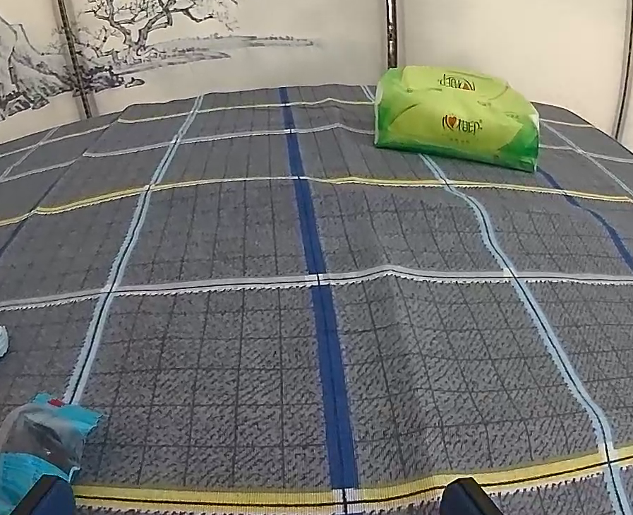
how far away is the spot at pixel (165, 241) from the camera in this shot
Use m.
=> 0.237
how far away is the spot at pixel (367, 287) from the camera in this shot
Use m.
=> 0.200
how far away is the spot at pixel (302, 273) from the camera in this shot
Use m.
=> 0.210
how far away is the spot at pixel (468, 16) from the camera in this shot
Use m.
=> 0.591
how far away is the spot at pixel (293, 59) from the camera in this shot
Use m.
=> 0.625
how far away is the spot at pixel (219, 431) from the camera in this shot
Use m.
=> 0.137
